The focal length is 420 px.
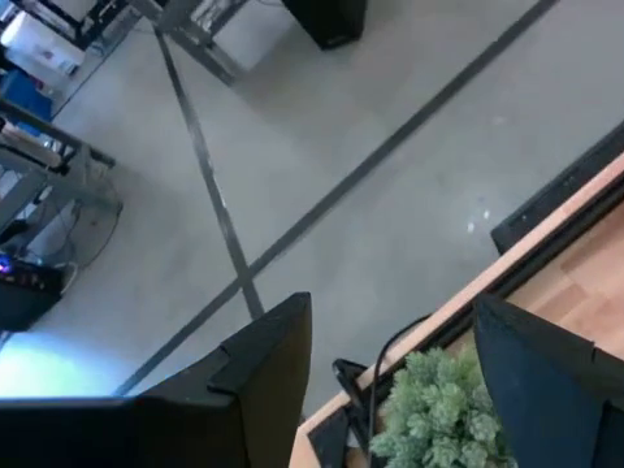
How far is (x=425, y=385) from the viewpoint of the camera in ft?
1.162

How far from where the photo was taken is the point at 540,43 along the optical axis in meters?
1.512

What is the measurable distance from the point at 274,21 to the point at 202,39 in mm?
480

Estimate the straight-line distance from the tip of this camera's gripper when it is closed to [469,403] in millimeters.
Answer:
263

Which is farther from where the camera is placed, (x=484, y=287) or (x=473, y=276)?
(x=473, y=276)

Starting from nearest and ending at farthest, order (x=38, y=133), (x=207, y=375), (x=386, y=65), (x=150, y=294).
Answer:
1. (x=207, y=375)
2. (x=386, y=65)
3. (x=150, y=294)
4. (x=38, y=133)

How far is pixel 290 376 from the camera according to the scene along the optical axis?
84 mm

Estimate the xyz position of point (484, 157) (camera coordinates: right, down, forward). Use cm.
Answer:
(62.6, -27.7, 147.4)

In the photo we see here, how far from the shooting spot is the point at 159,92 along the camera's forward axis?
3.446 m

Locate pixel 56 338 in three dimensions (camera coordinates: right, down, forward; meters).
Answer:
(-1.647, 0.681, 2.895)

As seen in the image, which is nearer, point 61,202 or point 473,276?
point 473,276

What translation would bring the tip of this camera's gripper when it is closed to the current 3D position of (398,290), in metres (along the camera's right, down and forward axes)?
(0.289, 0.182, 1.375)

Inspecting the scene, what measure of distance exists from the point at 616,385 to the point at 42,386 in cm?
333.0

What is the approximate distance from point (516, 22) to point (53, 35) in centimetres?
467.5

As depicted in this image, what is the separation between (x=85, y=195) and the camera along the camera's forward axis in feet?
9.847

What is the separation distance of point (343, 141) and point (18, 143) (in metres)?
2.211

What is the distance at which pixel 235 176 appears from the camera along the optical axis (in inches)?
93.92

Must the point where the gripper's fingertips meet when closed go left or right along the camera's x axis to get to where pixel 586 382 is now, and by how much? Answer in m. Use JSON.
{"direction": "right", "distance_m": 0.020}

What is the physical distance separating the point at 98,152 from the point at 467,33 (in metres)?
2.788

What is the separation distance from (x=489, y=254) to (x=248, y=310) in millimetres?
1074

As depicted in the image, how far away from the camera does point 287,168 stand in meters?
2.142

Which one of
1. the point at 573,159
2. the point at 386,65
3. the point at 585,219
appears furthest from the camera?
the point at 386,65

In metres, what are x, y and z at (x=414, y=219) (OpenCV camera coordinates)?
(0.386, -0.056, 1.558)

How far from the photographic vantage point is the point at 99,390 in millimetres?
2374

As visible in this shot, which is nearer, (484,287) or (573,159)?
(484,287)

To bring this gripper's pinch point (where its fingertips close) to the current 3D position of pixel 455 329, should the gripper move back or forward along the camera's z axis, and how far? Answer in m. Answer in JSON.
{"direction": "forward", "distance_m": 0.357}

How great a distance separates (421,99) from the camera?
1772 mm
